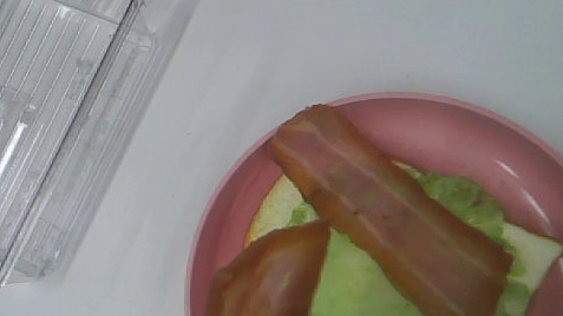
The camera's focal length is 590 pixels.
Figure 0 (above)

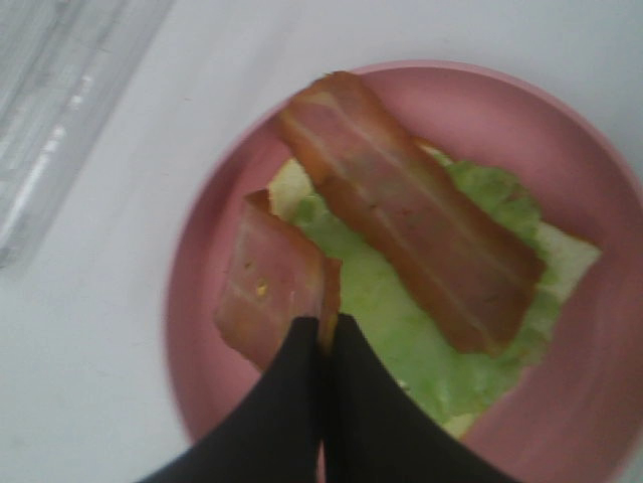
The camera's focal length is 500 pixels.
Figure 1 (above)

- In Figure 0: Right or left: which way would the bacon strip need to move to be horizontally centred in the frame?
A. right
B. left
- B. left
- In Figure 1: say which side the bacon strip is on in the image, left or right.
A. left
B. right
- B. right
